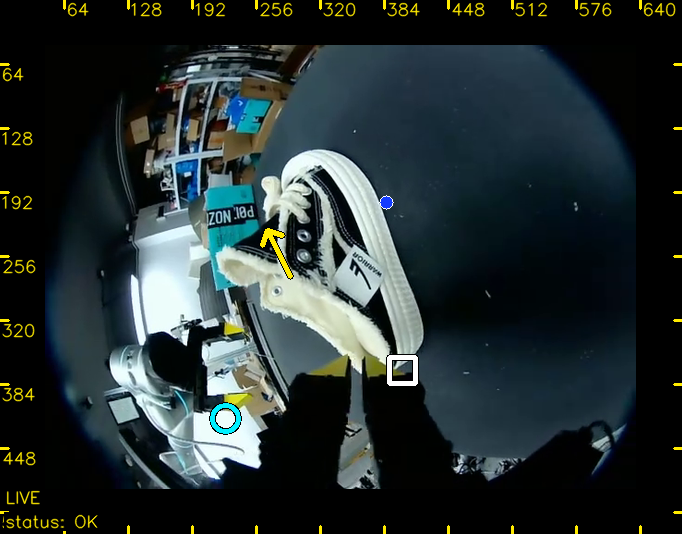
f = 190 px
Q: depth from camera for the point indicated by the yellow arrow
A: The depth is 13.6 centimetres.
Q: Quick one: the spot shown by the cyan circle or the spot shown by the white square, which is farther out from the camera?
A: The spot shown by the cyan circle is the more distant one.
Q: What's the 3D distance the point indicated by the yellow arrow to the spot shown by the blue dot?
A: Estimated: 10.9 centimetres.
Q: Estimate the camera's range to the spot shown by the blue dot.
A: 17.1 centimetres, roughly.
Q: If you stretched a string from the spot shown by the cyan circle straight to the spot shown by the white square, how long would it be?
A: About 319.0 centimetres apart.
